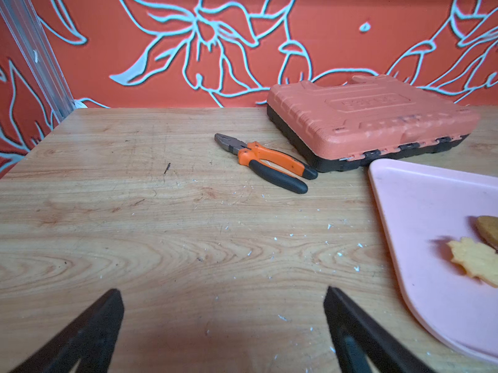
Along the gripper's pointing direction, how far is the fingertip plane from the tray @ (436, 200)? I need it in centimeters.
15.8cm from the fingertips.
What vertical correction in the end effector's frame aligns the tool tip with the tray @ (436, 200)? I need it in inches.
Go 1.9in down.
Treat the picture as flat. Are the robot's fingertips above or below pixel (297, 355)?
In the picture, the robot's fingertips are above pixel (297, 355).
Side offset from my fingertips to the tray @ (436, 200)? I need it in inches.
Approximately 10.5in right.
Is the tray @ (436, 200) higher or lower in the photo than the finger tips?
In the photo, the tray @ (436, 200) appears higher than the finger tips.
